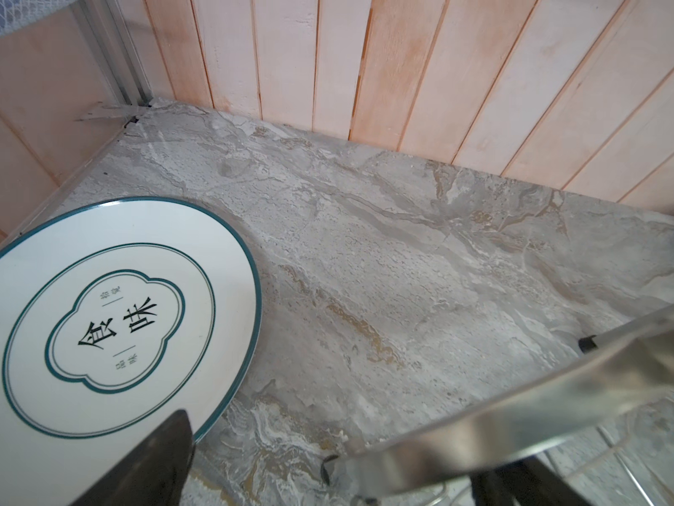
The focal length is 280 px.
**Question:** Along the viewing direction, how far away is the point at 250,281? [cm] Number only.
**Answer:** 20.9

**Question:** is the green-ringed plate located at 90,319 further away than 50 centimeters from cam
(Y/N)
**Answer:** N

**Question:** In three-dimensional space, how far apart are the point at 419,57 and the point at 250,281? [cm] Number only.
**Answer:** 27.1

**Question:** Would you say the point at 493,297 lies more than 60 centimeters from where the camera is? (Y/N)
**Answer:** N

**Question:** I'd like to know the distance between the point at 493,297 and the green-ringed plate located at 90,319. [cm] Number only.
**Answer:** 32.3

**Question:** The point at 504,385 or the point at 444,105: which one is farther away from the camera?
**Answer:** point at 444,105

**Question:** depth of the point at 499,181
[cm] Number only.
**Answer:** 34.2

